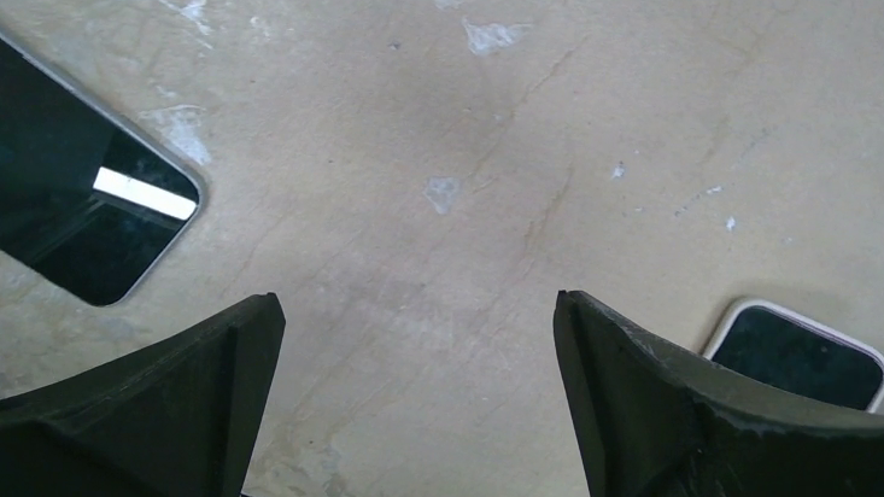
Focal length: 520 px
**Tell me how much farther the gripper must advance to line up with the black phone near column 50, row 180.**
approximately 2.6 inches

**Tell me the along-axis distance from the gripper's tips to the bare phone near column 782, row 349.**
approximately 1.9 inches

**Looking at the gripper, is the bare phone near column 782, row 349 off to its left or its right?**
right

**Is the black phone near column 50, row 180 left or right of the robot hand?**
left

